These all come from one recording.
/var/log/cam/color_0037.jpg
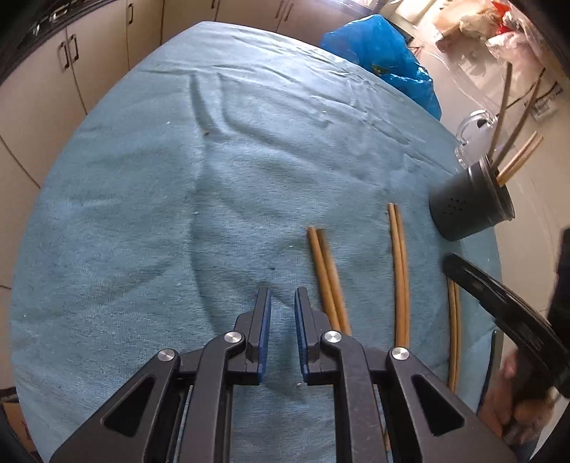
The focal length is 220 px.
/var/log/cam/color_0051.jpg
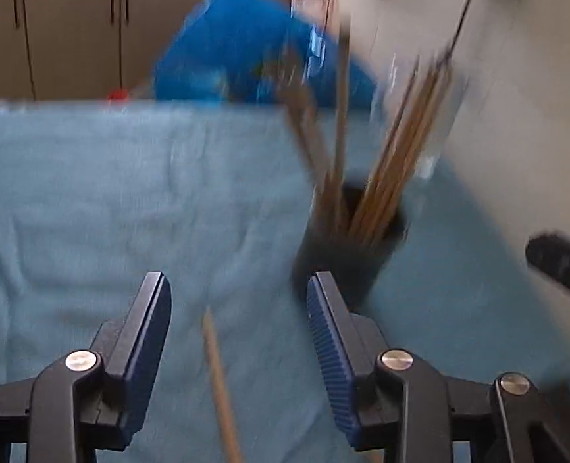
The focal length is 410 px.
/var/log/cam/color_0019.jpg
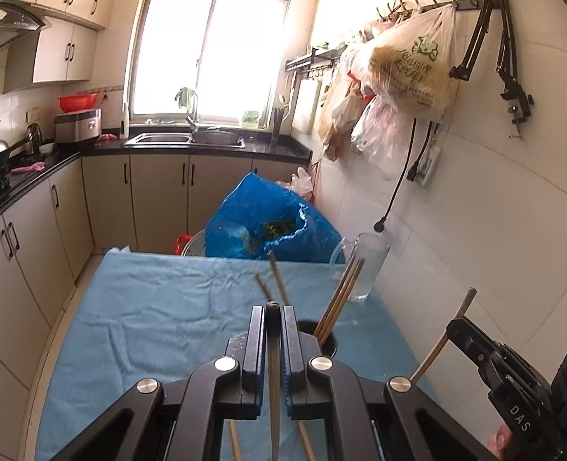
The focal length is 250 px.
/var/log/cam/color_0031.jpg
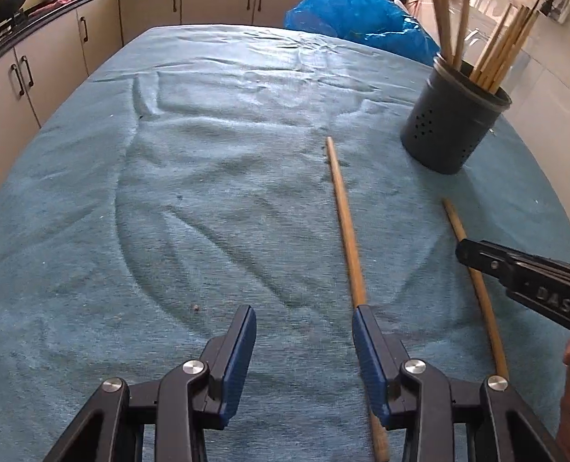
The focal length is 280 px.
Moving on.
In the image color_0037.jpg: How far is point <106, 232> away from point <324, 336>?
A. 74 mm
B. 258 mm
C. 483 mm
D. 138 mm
D.
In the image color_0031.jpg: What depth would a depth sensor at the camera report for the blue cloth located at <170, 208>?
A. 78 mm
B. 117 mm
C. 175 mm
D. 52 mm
C.
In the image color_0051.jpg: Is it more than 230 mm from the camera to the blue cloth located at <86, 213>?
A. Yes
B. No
A.
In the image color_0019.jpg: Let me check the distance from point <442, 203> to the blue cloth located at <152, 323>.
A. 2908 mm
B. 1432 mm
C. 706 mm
C.
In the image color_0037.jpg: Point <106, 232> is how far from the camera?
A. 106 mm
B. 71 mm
A.
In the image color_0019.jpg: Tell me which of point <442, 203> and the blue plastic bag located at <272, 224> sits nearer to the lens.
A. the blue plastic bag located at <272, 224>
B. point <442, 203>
B.
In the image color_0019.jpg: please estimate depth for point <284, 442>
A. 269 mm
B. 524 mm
A.
